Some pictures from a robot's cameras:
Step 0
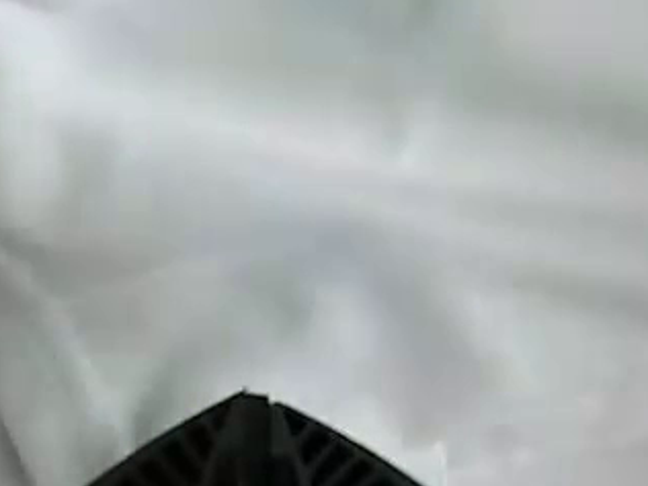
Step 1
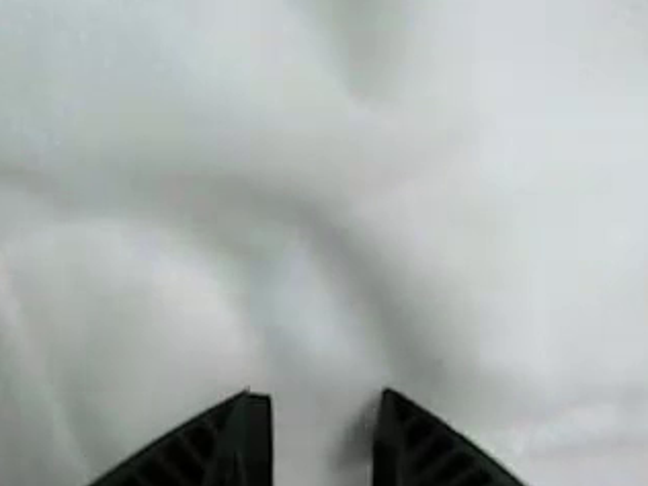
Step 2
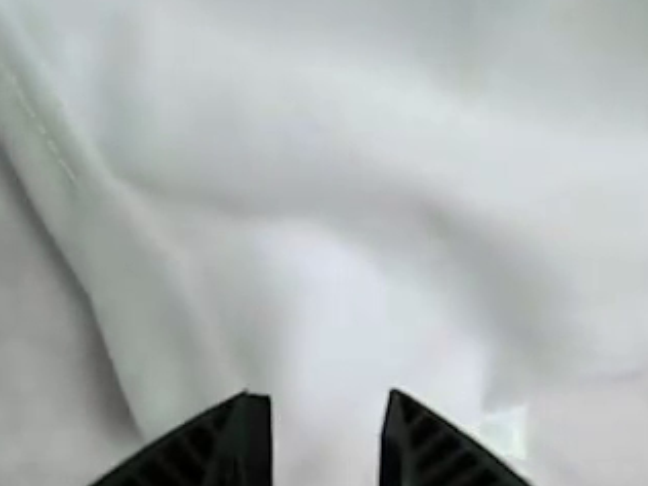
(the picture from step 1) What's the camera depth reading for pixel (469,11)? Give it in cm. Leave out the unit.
11.7
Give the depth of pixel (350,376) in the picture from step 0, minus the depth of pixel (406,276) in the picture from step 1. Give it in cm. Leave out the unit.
3.0
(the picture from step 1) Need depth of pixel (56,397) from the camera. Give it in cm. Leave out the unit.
12.8
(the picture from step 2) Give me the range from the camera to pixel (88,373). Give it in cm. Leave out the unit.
16.4
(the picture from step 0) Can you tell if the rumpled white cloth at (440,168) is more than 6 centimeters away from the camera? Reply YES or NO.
YES.
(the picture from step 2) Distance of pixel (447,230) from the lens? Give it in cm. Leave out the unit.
15.6
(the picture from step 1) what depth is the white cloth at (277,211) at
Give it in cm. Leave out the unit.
12.2
